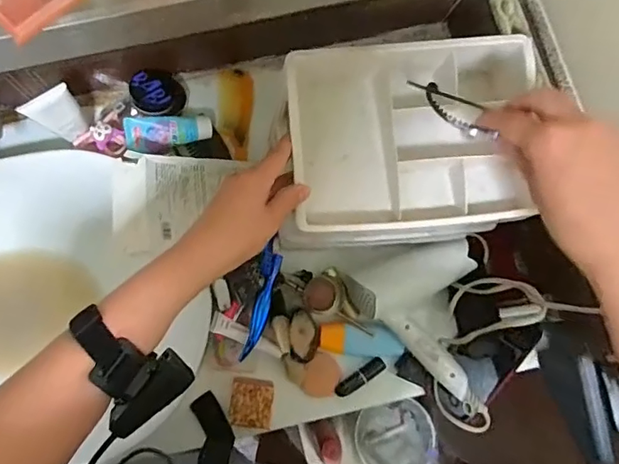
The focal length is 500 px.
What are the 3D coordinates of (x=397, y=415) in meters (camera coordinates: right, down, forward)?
(0.211, 0.459, 1.368)

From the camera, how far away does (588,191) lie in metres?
0.337

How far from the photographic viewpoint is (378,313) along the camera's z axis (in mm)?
681

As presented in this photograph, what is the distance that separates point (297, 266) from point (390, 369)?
0.181m

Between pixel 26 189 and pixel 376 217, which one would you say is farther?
pixel 26 189

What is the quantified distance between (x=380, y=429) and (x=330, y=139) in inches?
41.99

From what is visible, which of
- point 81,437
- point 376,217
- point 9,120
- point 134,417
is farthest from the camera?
point 9,120

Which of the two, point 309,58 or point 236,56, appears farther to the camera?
point 236,56

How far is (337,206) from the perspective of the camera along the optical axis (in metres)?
0.519

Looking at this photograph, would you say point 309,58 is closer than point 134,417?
No

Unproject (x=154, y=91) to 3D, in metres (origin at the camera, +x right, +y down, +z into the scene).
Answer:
(-0.214, -0.192, 0.644)

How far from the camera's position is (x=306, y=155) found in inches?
19.82

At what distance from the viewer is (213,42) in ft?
2.229

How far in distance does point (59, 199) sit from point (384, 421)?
1.027m

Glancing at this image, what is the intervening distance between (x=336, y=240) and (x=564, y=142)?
0.290 meters

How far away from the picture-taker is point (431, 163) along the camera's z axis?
50.3 cm

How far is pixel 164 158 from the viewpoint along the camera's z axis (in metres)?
0.611

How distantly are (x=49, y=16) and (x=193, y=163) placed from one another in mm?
335

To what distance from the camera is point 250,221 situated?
39.8 cm

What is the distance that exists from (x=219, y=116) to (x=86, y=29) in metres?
0.216

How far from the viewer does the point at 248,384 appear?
0.653 metres

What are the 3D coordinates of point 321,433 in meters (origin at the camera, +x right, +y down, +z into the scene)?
(0.017, 0.480, 1.273)

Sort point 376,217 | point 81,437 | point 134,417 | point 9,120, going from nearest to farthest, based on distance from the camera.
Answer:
point 81,437, point 134,417, point 376,217, point 9,120
